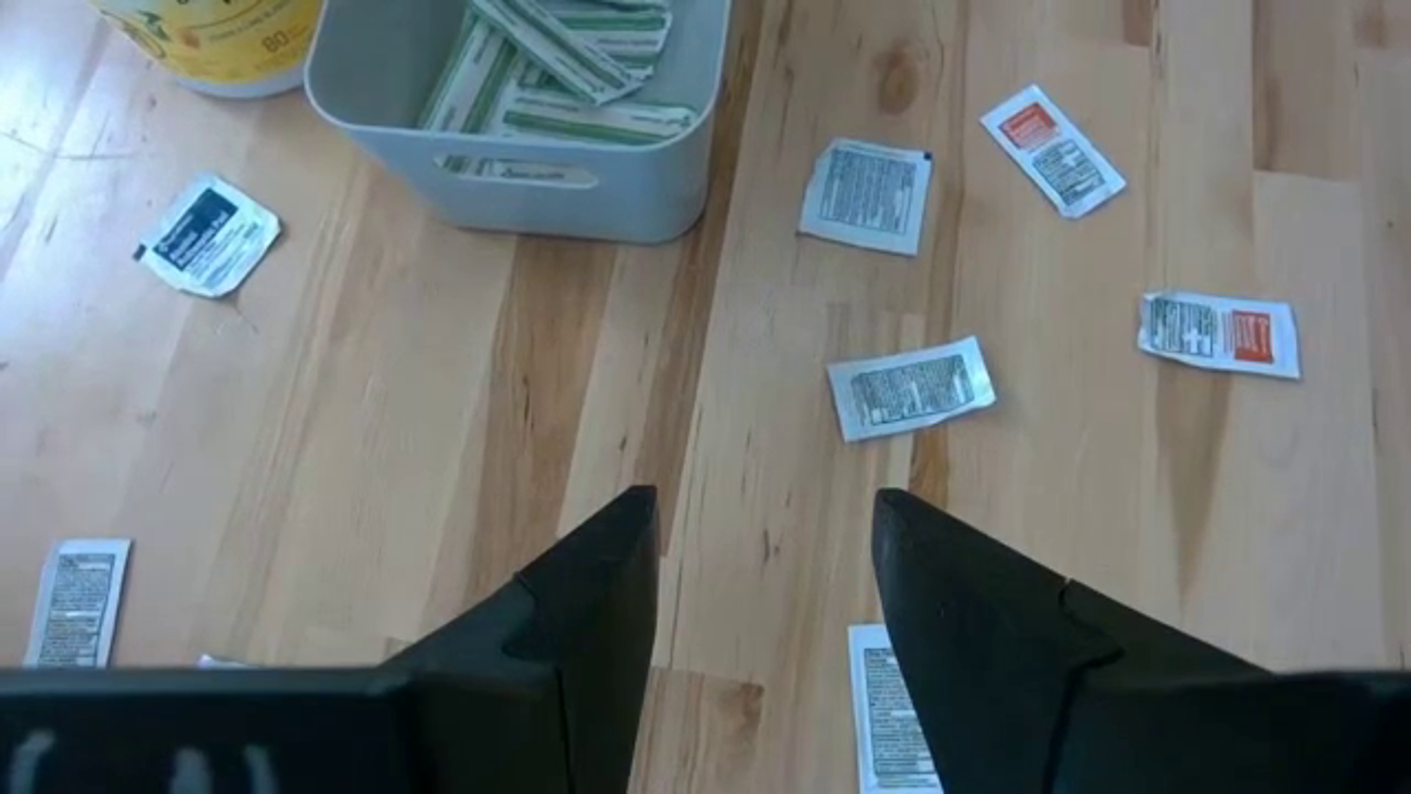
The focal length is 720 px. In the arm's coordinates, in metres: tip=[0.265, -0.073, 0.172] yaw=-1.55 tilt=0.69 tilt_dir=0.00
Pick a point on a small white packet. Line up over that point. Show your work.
Small white packet: pixel (1213, 331)
Going straight down, the gripper lands at: (735, 600)
Offset right in the image ~ 0.195 m
Offset up in the image ~ 0.102 m
Image right, in the arm's axes = (cos(yaw), sin(yaw)) = (cos(-1.55), sin(-1.55)) = (0.021, -1.000)
Image up, in the arm's axes = (-sin(yaw), cos(yaw)) = (1.000, 0.021)
Move = offset right * image right + offset up * image up = 0.195 * (0.021, -1.000) + 0.102 * (1.000, 0.021) = (0.106, -0.193) m
Target = tip + move = (0.265, -0.073) + (0.106, -0.193) = (0.371, -0.266) m
Length of the move = sqrt(0.106**2 + (-0.193)**2) = 0.220 m
Lined up already (within 0.02 m)? 0.220 >= 0.02, so no
